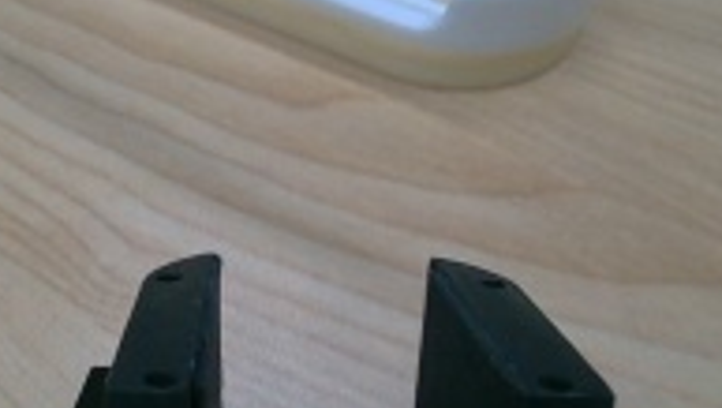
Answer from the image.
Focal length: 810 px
**Question:** Estimate depth: the surface at (9, 323).
**Answer:** The camera is 144mm from the surface at (9, 323).

**Question:** Less than 100mm between the lens and the surface at (237, 327)? (Y/N)
**Answer:** N

**Question:** Is the surface at (454, 65) at less than 500mm from the camera? (Y/N)
**Answer:** Y

**Question:** which one closer to camera, the surface at (716, 16) or the surface at (697, 335)?
**Answer:** The surface at (697, 335) is the nearer one.

